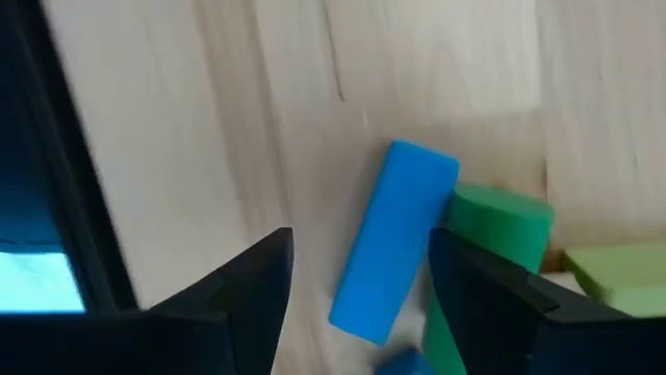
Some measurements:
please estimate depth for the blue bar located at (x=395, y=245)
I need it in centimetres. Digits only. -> 12.0
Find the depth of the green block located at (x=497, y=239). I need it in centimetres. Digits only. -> 9.9
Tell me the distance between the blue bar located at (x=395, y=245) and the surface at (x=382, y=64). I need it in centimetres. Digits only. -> 6.5
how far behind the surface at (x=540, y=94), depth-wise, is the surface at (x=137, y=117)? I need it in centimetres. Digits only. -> 3.2
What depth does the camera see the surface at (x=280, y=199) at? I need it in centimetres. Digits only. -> 14.3
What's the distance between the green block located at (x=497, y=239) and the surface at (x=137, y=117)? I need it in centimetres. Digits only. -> 14.9
